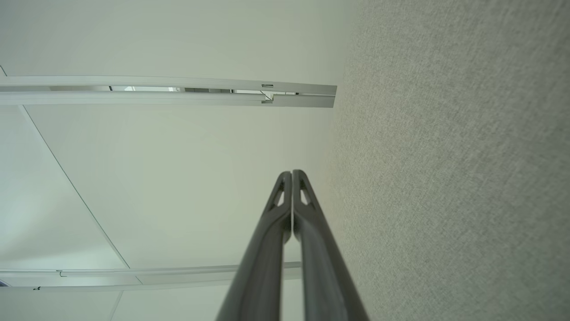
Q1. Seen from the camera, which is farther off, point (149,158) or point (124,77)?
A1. point (149,158)

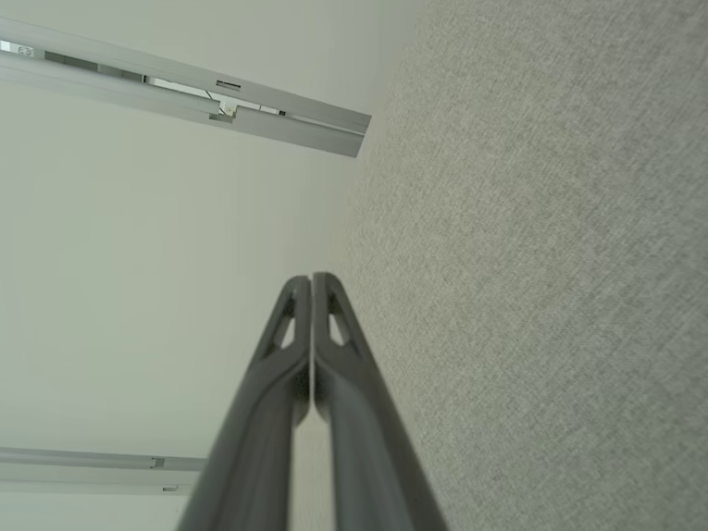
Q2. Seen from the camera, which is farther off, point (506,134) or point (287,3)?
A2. point (287,3)

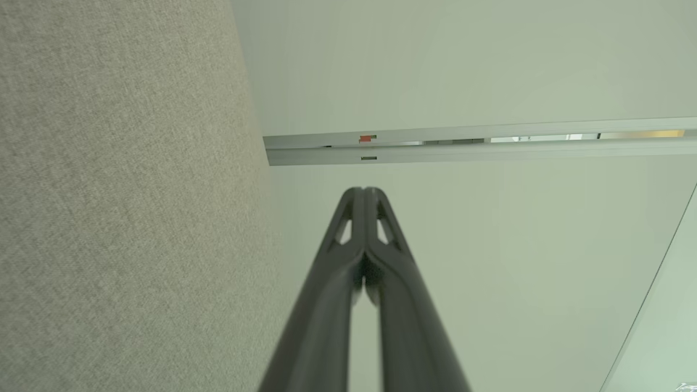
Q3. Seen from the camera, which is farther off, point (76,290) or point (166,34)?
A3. point (166,34)

